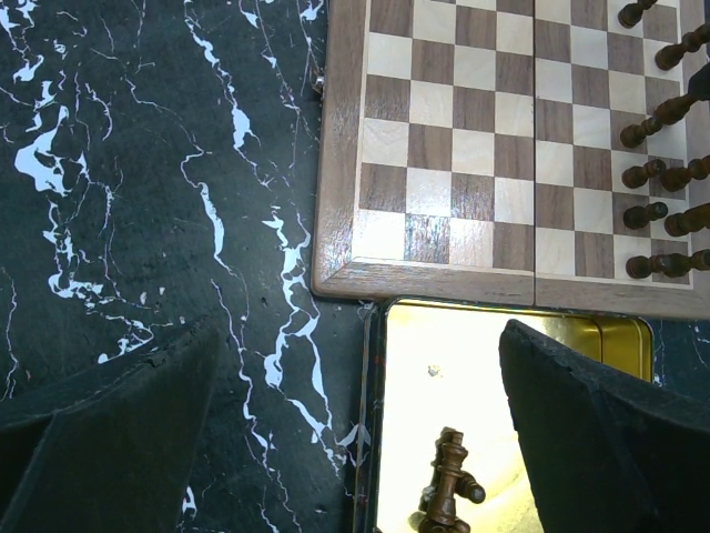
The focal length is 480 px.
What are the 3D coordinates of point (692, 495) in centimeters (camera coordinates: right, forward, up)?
(4.5, 6.2, -3.0)

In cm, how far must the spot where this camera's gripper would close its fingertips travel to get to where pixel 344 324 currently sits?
16.6

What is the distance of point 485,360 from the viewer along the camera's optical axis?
0.320 metres

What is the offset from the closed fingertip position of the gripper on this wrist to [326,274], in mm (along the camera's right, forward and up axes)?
(-18, 142, 14)

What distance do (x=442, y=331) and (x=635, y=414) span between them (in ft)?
0.799

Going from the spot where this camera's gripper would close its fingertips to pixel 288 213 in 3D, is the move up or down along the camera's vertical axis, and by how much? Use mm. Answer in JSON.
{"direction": "up", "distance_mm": 54}

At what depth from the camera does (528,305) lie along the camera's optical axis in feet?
1.003

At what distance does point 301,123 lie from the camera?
0.329 meters

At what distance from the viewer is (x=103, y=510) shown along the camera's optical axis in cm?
8.4

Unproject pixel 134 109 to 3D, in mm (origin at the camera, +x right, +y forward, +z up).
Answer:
(-143, 314, 102)

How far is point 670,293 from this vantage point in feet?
1.061

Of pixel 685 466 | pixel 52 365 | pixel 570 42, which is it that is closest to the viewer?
pixel 685 466

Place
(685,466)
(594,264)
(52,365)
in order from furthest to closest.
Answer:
(594,264) > (52,365) > (685,466)

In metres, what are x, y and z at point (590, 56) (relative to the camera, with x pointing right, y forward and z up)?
(0.171, 0.341, 0.152)

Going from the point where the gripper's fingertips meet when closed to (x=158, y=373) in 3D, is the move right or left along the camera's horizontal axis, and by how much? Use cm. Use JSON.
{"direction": "left", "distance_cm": 4.4}

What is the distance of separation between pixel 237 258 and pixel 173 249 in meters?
0.040

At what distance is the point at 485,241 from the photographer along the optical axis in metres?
0.309

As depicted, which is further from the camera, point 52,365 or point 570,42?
point 570,42

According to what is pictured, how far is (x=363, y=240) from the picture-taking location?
0.977 feet

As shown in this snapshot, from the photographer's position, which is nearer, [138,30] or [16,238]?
[16,238]

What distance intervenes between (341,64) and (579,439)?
281 millimetres

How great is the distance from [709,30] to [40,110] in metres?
0.439

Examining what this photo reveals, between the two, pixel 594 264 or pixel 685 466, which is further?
pixel 594 264

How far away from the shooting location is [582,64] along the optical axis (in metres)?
0.339

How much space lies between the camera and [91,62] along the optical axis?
315 mm

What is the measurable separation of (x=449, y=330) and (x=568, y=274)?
0.086 meters

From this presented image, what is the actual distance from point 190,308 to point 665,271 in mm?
318
